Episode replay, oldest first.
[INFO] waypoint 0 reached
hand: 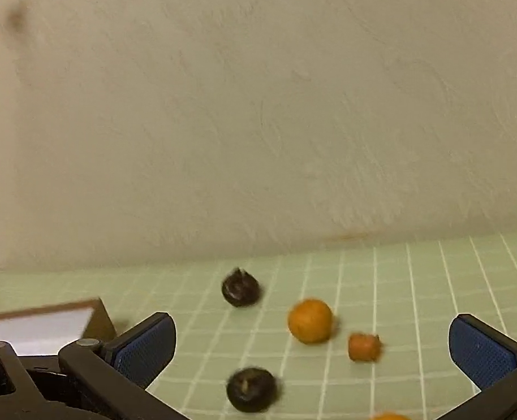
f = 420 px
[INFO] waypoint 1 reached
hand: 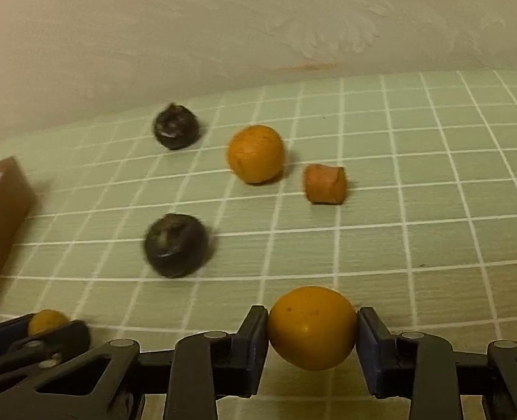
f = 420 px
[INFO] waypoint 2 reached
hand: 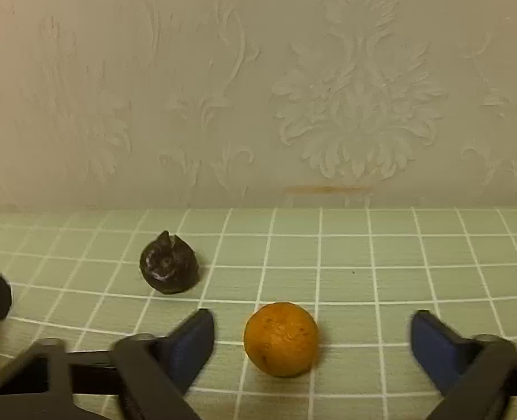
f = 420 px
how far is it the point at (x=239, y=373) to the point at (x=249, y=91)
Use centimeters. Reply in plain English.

Looks like 21.4 cm.

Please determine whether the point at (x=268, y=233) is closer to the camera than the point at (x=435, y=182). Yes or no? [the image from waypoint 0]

No

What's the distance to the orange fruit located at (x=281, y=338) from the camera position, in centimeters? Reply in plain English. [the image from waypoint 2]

20.1 cm, roughly.

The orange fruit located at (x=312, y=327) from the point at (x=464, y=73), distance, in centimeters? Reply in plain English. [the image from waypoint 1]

That's roughly 33.6 cm.

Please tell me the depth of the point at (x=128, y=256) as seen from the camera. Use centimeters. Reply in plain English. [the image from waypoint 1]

Roughly 26.2 cm from the viewpoint.

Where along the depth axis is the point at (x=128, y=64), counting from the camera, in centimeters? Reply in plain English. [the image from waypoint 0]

Its depth is about 49.6 cm.

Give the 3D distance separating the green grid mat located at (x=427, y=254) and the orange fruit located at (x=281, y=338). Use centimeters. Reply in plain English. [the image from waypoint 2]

Roughly 13.9 cm.

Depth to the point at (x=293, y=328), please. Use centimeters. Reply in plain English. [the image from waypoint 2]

Maybe 20.3 cm.

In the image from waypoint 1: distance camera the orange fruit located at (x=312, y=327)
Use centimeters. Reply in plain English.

The depth is 12.5 cm.

